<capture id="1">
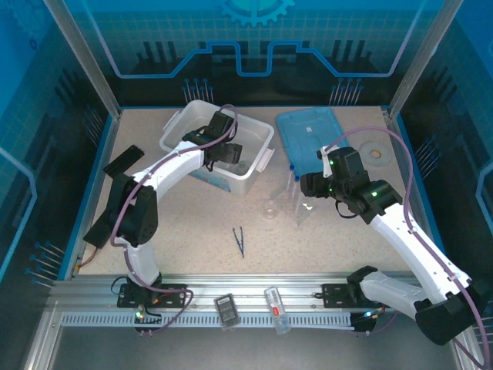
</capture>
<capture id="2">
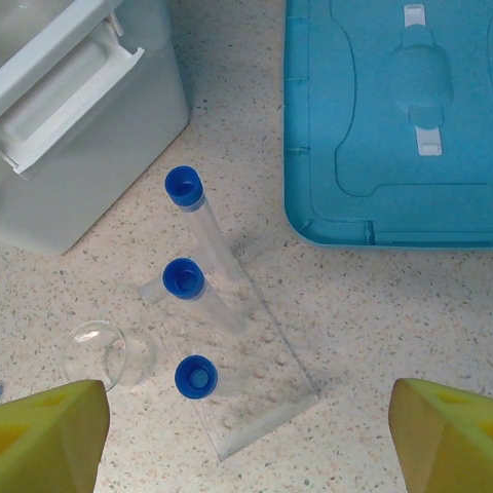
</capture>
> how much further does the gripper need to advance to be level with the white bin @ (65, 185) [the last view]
About 217 mm.
